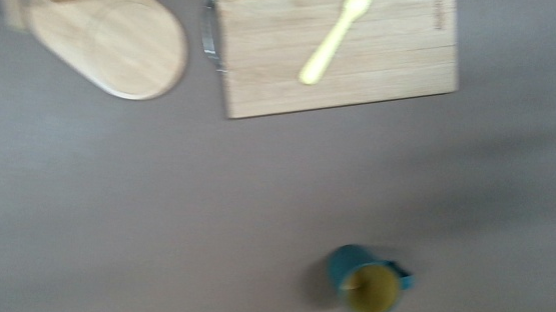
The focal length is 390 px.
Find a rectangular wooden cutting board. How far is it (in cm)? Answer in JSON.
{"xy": [405, 53], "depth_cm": 54.5}
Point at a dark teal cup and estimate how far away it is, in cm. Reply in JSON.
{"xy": [367, 284], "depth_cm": 57.9}
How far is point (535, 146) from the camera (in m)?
0.598
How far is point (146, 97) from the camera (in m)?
0.542
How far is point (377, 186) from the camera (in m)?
0.593
